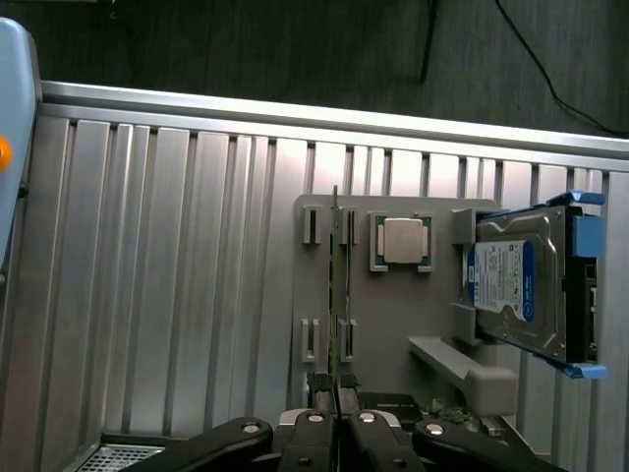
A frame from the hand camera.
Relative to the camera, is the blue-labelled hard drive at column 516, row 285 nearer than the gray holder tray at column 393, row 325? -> yes
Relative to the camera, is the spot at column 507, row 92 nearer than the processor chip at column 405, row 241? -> no
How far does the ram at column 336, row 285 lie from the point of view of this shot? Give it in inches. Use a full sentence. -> Along the camera's viewing axis, the ram at column 336, row 285 is 15.0 inches out.
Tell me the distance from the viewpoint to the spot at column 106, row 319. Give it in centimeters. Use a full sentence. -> From the lens, the spot at column 106, row 319 is about 37.7 centimeters away.
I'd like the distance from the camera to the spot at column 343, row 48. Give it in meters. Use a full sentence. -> In this image, the depth of the spot at column 343, row 48 is roughly 1.268 meters.
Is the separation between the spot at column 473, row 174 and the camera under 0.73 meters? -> yes
